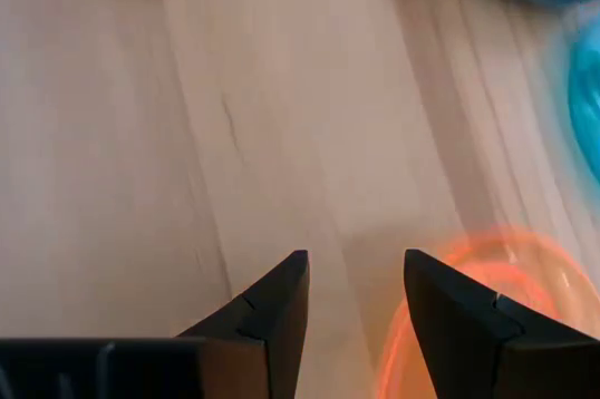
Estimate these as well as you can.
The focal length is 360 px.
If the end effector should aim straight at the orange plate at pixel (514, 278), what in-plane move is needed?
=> right: 90 mm, down: 51 mm
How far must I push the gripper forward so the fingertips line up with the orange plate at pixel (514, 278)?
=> about 71 mm
